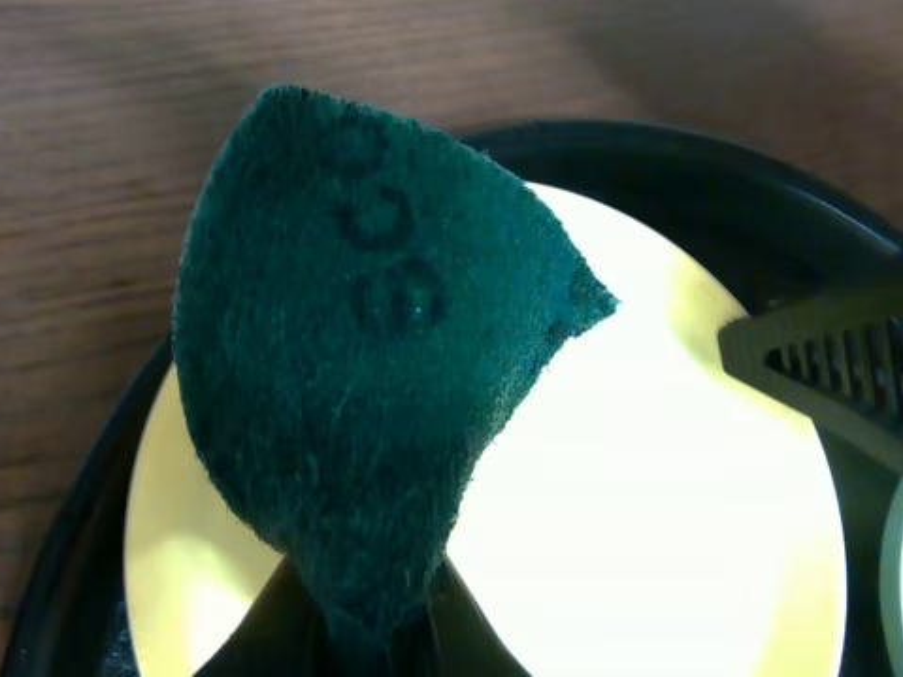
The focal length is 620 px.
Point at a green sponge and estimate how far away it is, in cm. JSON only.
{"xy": [389, 289], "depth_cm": 6.8}
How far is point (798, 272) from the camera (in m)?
0.23
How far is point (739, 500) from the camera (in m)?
0.18
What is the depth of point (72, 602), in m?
0.14
